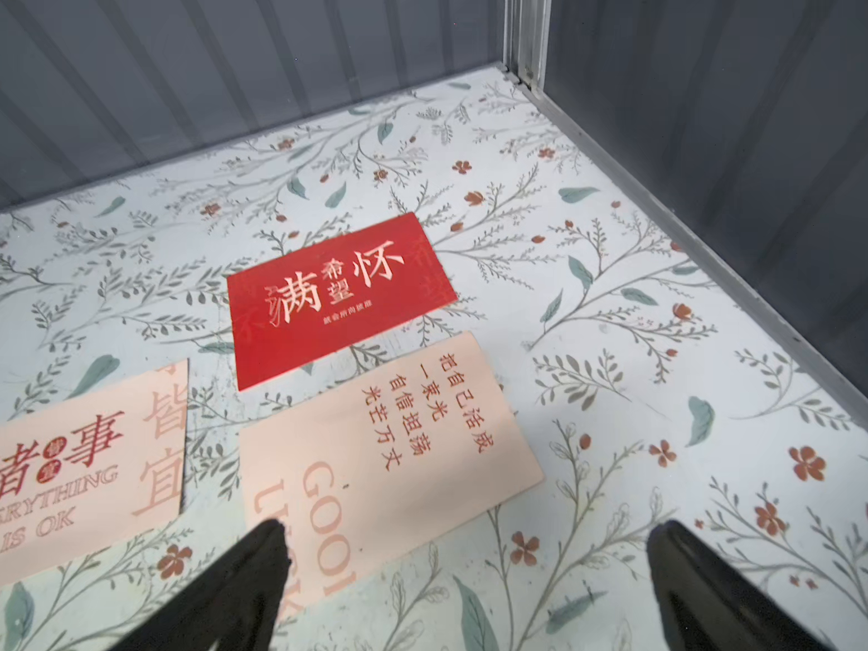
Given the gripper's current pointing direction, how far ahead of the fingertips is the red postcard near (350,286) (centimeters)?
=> Around 18.3 cm forward.
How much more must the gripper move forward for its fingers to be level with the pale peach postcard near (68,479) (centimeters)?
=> About 8.2 cm.
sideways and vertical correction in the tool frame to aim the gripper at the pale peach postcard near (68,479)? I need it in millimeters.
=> It's 219 mm to the left and 70 mm down in the gripper's frame.
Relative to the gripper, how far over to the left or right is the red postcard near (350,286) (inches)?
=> 3.4 in to the left or so.
